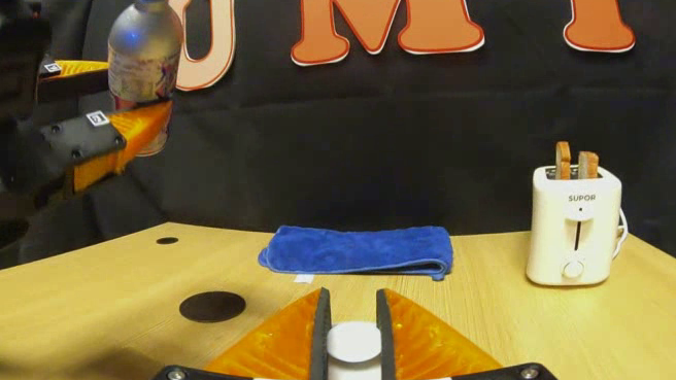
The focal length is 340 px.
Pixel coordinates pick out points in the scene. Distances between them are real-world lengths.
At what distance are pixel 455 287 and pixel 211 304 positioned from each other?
0.353 metres

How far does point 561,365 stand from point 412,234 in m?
0.392

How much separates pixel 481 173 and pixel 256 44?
0.525 m

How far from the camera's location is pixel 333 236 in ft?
2.028

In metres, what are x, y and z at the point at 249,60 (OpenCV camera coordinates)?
(-0.185, -0.297, 0.609)

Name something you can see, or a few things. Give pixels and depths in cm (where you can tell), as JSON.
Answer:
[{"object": "pale wooden counter", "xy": [594, 348]}, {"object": "teacup lid", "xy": [357, 343], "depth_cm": 11.1}, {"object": "folded blue cloth", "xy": [357, 251], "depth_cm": 56.2}, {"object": "dark round coaster", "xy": [212, 306], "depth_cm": 42.9}, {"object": "water bottle", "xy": [143, 44]}, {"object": "white toaster", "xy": [575, 225], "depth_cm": 32.5}]

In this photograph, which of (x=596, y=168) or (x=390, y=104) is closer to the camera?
(x=596, y=168)

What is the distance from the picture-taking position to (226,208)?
0.749 metres

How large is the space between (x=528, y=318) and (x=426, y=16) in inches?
21.51

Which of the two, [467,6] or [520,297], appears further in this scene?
[467,6]

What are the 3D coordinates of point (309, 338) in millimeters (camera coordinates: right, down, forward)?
(-11, 64, 113)

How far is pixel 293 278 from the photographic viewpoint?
51.7cm

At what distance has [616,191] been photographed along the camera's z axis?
29.5 centimetres

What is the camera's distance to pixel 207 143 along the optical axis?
706 mm

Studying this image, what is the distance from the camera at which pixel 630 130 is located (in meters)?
0.411

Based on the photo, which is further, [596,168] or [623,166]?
[623,166]

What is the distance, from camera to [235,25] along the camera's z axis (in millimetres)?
593

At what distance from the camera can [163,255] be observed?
2.017ft
